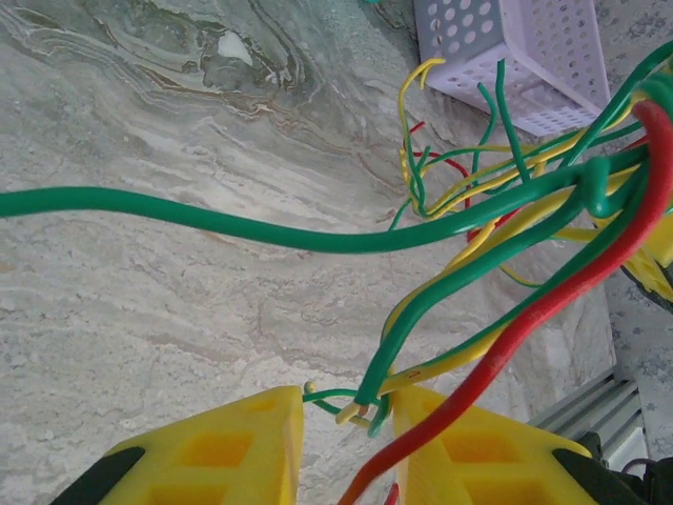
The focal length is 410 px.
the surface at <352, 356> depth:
10 in.
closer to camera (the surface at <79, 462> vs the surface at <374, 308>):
The surface at <79, 462>.
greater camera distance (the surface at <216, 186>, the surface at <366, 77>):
The surface at <366, 77>.
